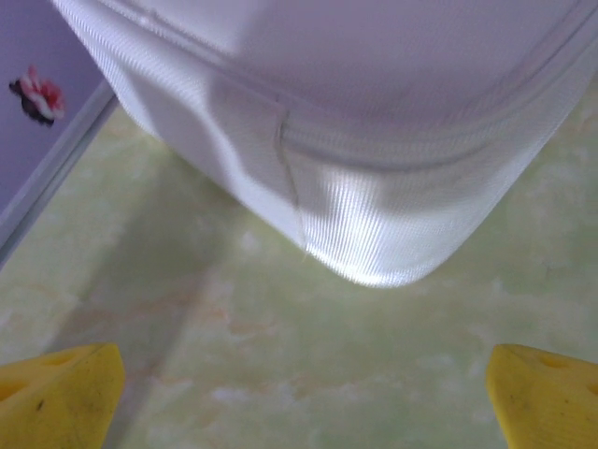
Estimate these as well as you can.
distance from camera to the spot at (274,89) (inches) ... 4.2
Euclidean distance the spot at (274,89) to the spot at (557,18) (inches) ... 3.3
viewer distance to the spot at (160,362) (inches) ... 6.3
camera-nearest of the spot at (287,79) and the spot at (261,340) ... spot at (287,79)
closest to lens, the spot at (356,162) or the spot at (375,344) ... spot at (356,162)
